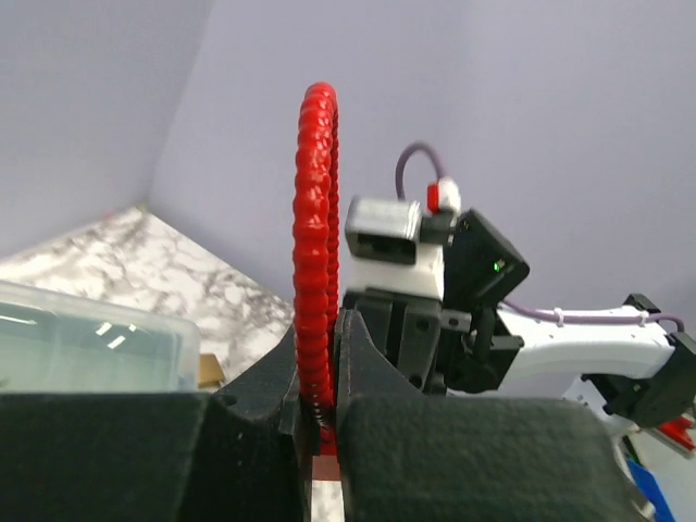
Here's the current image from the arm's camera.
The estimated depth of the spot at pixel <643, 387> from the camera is 0.45 meters.
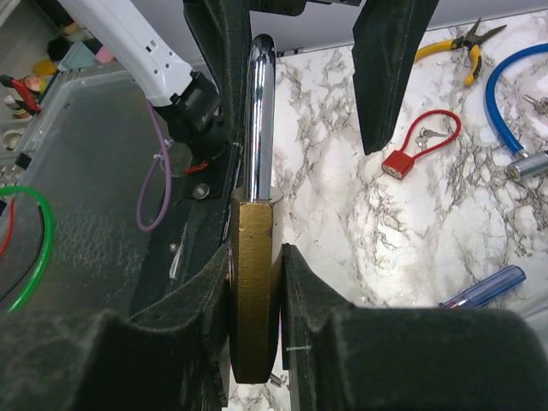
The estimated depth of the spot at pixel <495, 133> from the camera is 0.46 meters.
